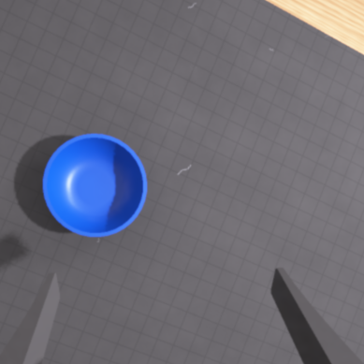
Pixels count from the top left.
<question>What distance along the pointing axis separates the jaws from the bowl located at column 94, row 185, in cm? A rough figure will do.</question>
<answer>14</answer>
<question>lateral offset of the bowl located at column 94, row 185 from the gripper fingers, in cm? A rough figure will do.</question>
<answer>5 left</answer>
